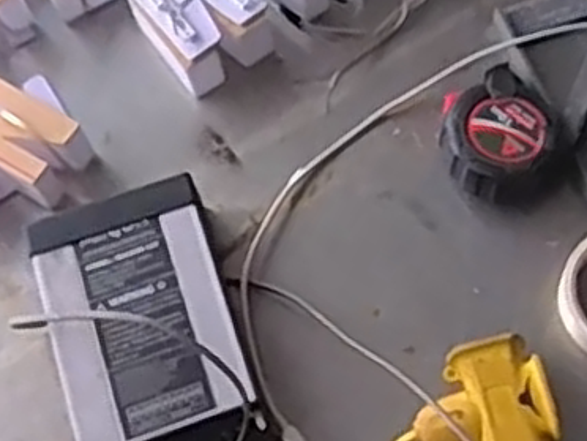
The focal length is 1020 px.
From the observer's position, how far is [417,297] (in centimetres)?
67.6

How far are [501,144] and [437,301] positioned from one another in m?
0.112

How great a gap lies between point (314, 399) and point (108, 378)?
0.419 feet

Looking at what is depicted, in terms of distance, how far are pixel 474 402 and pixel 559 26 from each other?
0.296 meters

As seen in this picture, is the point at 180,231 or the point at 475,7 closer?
the point at 180,231

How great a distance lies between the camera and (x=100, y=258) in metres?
0.655

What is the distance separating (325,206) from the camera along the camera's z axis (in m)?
0.707

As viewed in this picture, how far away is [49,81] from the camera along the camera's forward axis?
2.511 ft

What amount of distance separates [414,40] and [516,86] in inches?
3.76

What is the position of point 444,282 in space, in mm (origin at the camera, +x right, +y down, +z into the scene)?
(100, 41, 675)

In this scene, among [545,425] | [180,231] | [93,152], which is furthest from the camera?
[93,152]

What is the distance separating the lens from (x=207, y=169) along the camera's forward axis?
0.727 meters

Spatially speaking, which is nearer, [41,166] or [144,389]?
[144,389]

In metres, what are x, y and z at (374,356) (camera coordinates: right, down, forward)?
(0.052, 0.086, 0.650)

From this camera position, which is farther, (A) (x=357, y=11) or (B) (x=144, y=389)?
(A) (x=357, y=11)

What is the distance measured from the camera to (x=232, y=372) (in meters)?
0.620

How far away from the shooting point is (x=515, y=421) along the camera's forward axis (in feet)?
1.949

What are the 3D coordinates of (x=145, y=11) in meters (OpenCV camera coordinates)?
(-0.105, -0.149, 0.737)

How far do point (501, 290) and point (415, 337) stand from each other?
0.211 feet

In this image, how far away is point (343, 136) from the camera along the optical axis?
0.731 m

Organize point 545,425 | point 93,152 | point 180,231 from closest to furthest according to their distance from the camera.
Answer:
point 545,425 → point 180,231 → point 93,152

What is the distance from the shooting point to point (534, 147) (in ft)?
2.204

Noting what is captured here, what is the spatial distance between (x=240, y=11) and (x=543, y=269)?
278mm
